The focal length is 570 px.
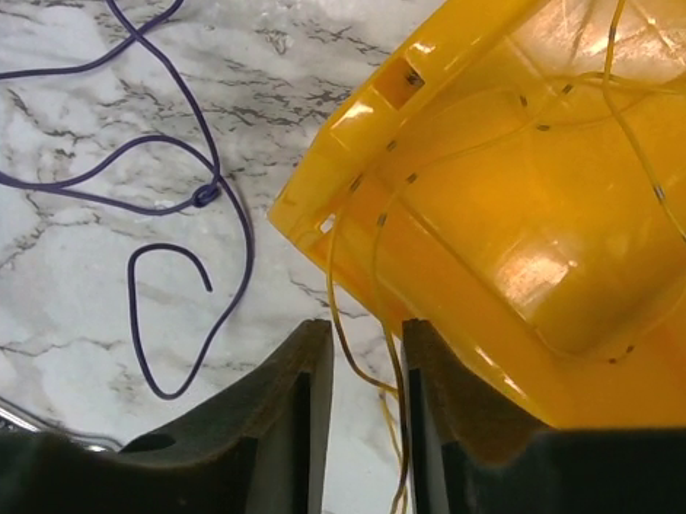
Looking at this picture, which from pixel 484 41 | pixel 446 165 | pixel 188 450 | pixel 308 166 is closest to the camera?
pixel 188 450

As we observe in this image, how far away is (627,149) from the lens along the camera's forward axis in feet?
0.548

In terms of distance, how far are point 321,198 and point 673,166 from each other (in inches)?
4.46

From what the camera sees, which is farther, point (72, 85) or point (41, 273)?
point (41, 273)

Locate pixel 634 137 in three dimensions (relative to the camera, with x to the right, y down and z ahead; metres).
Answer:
(0.088, -0.036, 0.166)

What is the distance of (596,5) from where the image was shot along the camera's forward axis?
0.156m

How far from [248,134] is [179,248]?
4.8 centimetres

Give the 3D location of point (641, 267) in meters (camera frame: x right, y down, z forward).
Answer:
(0.097, 0.003, 0.178)

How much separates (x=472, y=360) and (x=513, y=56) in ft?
0.292

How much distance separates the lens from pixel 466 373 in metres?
0.102

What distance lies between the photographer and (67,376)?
23.1 cm

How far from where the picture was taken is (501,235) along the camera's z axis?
181 mm

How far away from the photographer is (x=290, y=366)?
10.9 centimetres

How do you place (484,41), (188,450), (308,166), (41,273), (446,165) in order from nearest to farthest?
(188,450) < (484,41) < (308,166) < (446,165) < (41,273)

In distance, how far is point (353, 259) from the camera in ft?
0.497

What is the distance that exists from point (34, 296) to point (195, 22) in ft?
0.390

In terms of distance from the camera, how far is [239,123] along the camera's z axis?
187mm

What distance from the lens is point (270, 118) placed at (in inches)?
7.28

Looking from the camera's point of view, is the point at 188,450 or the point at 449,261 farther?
the point at 449,261

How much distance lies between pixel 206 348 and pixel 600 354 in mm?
137

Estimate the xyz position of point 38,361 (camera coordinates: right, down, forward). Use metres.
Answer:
(-0.118, 0.041, 0.231)

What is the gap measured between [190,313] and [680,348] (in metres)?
0.165

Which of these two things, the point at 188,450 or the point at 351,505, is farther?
the point at 351,505
